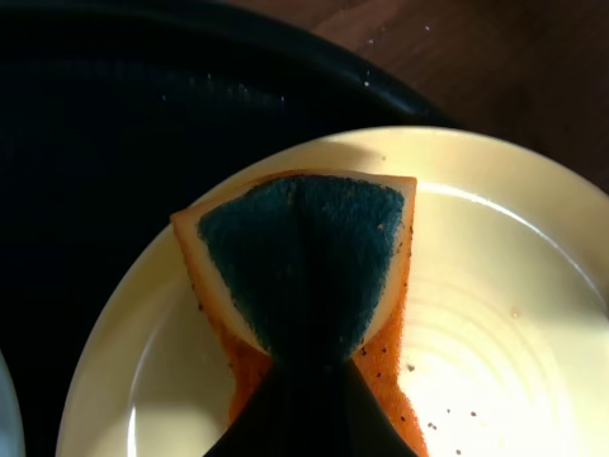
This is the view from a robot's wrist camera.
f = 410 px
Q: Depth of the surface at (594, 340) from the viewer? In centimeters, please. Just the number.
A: 13.1
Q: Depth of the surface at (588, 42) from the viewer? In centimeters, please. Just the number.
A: 16.9
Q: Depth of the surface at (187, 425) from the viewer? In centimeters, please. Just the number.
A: 11.7
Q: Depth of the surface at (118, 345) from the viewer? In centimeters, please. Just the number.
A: 11.0
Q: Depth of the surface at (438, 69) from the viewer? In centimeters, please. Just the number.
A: 15.7
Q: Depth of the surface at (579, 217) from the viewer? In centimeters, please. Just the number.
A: 12.5
